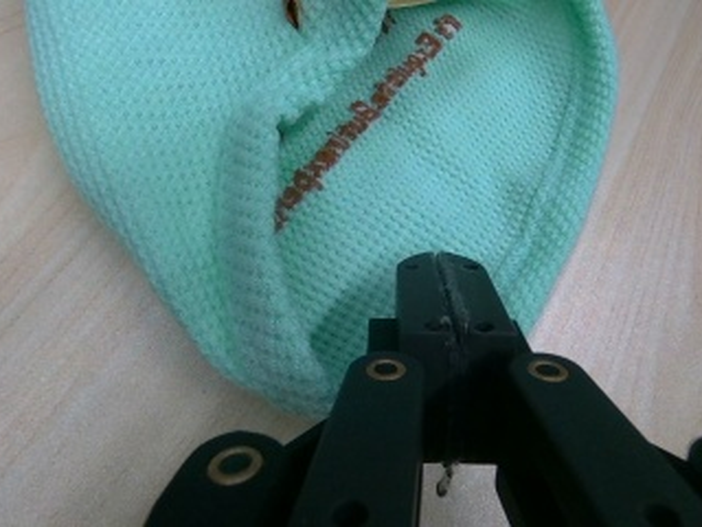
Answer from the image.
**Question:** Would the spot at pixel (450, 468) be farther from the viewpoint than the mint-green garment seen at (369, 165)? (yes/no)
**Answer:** No.

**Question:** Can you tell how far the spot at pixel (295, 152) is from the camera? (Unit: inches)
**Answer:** 4.0 inches.

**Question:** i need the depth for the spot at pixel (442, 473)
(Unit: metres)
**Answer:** 0.088 metres.

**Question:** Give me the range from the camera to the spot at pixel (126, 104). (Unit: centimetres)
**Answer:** 9.8 centimetres.

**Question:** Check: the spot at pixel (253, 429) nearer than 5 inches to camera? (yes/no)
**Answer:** Yes.

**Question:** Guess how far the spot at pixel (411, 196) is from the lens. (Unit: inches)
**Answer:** 4.1 inches.

